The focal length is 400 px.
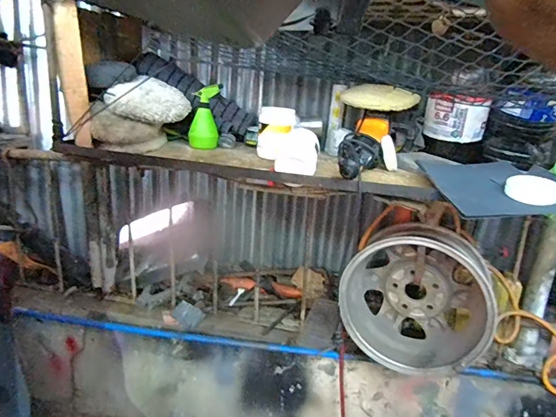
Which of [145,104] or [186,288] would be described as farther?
[186,288]

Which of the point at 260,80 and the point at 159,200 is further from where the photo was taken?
the point at 159,200

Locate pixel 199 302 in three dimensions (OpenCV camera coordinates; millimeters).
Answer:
(-283, 341, 1427)

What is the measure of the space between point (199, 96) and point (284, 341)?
81.2 cm

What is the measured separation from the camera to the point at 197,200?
1.454 metres

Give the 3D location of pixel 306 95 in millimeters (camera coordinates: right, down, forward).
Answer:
(96, -387, 1365)

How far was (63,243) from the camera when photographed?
4.900 ft

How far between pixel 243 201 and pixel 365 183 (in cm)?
64.3

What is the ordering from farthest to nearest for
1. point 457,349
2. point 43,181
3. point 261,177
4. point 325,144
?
point 43,181 → point 325,144 → point 457,349 → point 261,177

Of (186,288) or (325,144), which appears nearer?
(325,144)

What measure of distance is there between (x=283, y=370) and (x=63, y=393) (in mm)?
884

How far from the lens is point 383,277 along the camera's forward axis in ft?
4.059

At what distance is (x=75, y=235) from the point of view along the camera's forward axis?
1.509 meters

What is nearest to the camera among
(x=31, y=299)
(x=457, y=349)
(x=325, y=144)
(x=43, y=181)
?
(x=457, y=349)

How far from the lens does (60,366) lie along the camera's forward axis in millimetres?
1474

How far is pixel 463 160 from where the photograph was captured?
1169 mm

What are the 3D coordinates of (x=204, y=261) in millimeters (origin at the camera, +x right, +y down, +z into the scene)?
(-277, 198, 1486)

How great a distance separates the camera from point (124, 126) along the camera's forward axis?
42.24 inches

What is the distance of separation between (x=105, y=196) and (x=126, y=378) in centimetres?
67.9

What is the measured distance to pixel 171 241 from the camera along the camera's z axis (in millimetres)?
1440

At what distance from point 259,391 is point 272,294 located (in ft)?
1.066

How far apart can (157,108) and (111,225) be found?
0.568 m

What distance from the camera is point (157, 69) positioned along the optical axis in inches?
53.07
